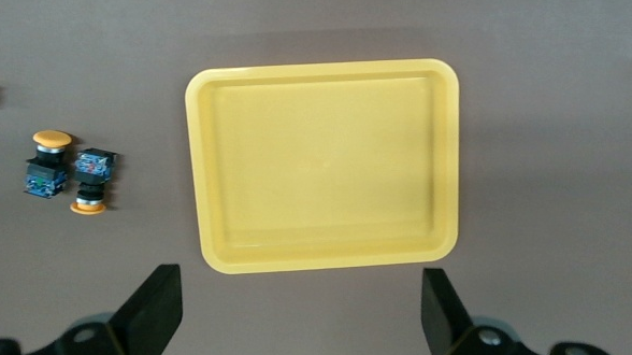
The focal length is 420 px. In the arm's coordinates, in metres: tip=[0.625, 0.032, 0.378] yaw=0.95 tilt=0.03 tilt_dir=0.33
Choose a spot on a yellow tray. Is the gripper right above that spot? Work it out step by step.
Yellow tray: pixel (325, 162)
Spot straight below the gripper: (315, 133)
Offset right in the image ≈ 0.012 m
Offset up in the image ≈ -0.041 m
Image right, in the arm's axes = (cos(yaw), sin(yaw)) = (cos(0.95), sin(0.95)) = (0.582, 0.813)
Image up, in the arm's axes = (-sin(yaw), cos(yaw)) = (-0.813, 0.582)
Move = offset right × image right + offset up × image up = 0.012 × (0.582, 0.813) + (-0.041) × (-0.813, 0.582) = (0.040, -0.014) m
New position = tip + move = (0.625, 0.032) + (0.040, -0.014) = (0.665, 0.018) m
Distance to move = √(0.040² + (-0.014)²) = 0.042 m
Lined up (within 0.02 m)? 0.042 ≥ 0.02, so no
